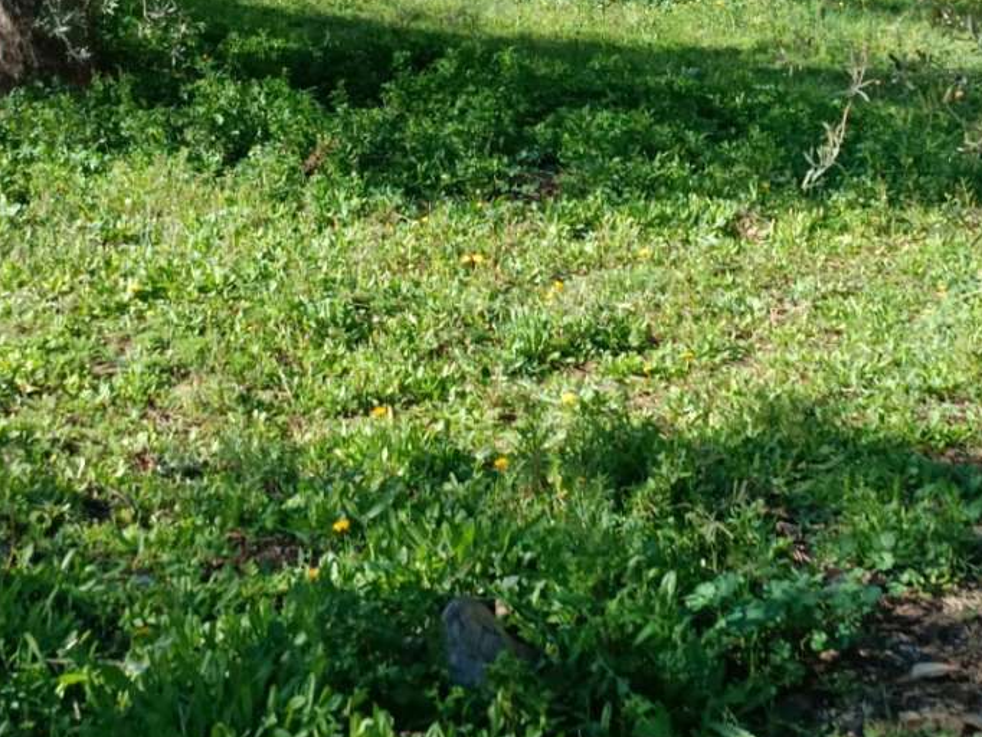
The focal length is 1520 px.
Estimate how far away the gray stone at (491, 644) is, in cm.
399.2
